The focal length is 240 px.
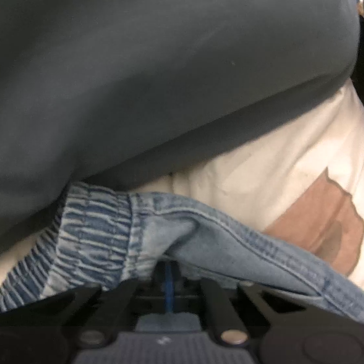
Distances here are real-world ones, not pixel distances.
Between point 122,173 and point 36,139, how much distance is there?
0.058 meters

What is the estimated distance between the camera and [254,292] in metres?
0.084

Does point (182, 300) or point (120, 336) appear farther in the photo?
point (182, 300)

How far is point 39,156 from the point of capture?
9.6 cm

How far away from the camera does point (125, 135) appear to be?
0.120m

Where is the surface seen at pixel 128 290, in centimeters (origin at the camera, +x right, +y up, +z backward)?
(-2.1, -4.3, -8.8)

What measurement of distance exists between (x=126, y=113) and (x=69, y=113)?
0.028 meters

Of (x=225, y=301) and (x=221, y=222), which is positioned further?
(x=221, y=222)

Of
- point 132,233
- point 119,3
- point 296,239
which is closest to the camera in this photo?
point 119,3

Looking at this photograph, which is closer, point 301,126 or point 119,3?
point 119,3

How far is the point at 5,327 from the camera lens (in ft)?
0.151

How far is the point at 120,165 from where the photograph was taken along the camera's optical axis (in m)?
0.135

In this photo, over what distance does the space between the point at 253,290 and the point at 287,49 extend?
13.1cm

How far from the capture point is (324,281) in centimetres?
12.3

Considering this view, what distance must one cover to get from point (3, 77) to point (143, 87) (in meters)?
0.062

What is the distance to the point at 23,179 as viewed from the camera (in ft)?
0.319

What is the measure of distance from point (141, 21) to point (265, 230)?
13.9 centimetres

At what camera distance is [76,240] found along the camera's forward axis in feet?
0.385

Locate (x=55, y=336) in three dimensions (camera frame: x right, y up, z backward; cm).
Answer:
(-3.3, -4.0, -4.8)

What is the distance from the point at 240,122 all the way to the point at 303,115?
2.87 inches

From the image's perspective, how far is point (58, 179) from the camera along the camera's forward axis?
112 mm

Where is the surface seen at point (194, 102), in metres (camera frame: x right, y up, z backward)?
(0.007, 0.042, -0.124)

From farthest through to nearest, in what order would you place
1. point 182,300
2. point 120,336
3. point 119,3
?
point 182,300
point 119,3
point 120,336
